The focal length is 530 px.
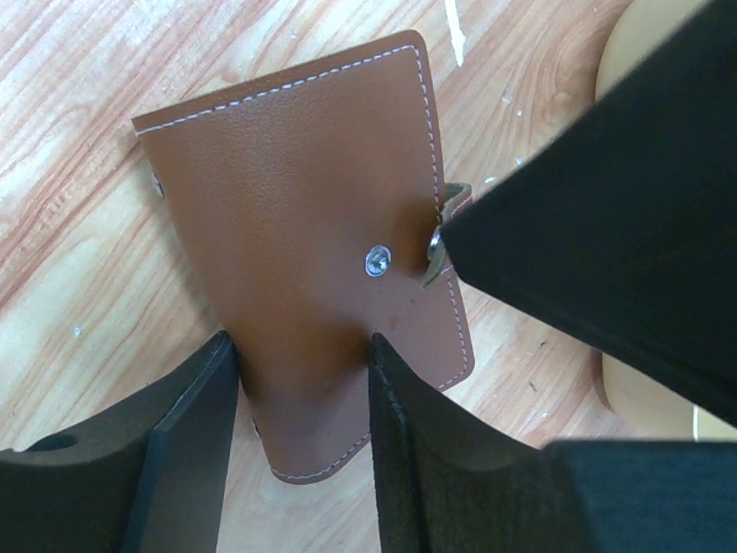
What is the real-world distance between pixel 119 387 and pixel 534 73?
167 mm

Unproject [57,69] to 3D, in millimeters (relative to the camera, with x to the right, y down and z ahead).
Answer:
(-72, -48, 116)

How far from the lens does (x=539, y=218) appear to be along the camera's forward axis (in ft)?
0.30

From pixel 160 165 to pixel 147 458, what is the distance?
0.223 ft

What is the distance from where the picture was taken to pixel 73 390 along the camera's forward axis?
0.435ft

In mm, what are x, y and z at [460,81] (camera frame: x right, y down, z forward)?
(29, -62, 172)

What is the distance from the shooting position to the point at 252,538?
0.563 feet

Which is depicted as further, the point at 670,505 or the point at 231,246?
the point at 231,246

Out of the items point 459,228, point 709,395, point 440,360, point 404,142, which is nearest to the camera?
point 709,395

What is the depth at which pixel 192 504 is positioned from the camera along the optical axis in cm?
8.9

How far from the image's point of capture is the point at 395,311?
148 millimetres

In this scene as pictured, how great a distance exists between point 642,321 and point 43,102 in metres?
0.13

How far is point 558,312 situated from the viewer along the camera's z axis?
0.09 metres

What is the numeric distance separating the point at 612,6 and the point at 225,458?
0.20 m

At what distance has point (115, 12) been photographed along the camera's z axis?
0.12m

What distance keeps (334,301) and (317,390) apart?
25mm

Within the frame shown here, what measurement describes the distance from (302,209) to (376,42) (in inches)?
1.66

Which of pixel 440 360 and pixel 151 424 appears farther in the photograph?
pixel 440 360

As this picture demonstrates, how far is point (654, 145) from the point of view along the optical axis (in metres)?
0.08

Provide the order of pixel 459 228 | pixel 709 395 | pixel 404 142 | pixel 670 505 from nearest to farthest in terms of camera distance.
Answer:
1. pixel 670 505
2. pixel 709 395
3. pixel 459 228
4. pixel 404 142

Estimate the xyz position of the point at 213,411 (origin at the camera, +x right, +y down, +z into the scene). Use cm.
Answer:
(-3.2, 2.7, 10.6)

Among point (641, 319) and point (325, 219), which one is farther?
point (325, 219)

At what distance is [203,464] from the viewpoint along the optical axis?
0.319 feet
